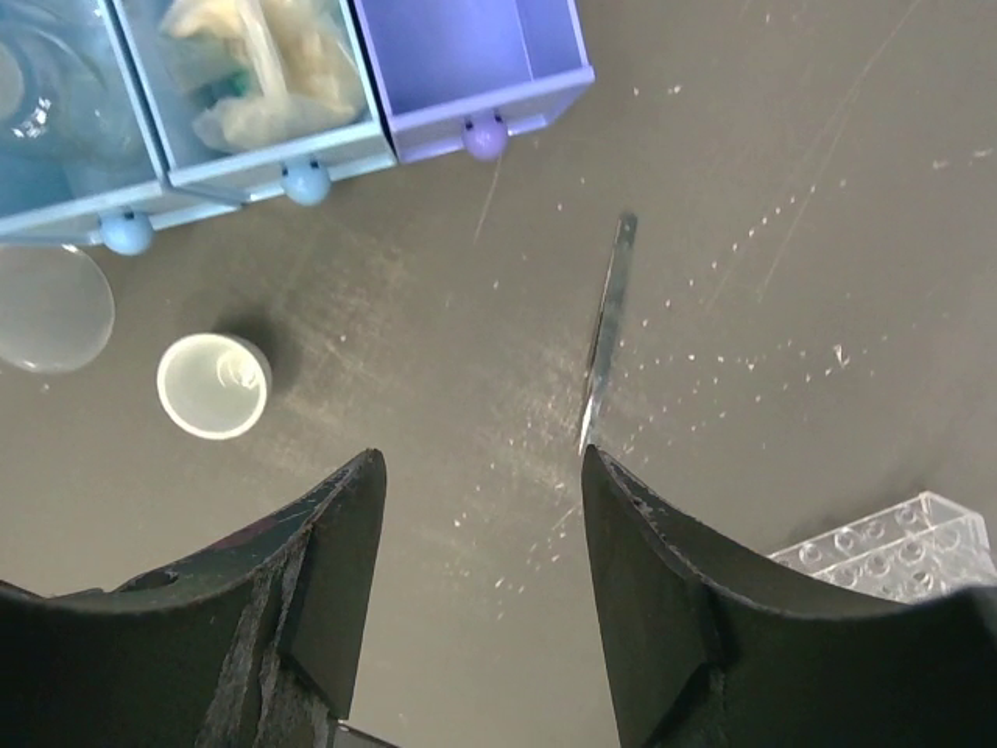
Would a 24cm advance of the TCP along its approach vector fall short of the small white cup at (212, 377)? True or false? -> false
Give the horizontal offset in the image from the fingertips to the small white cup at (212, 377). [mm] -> Maybe 130mm left.
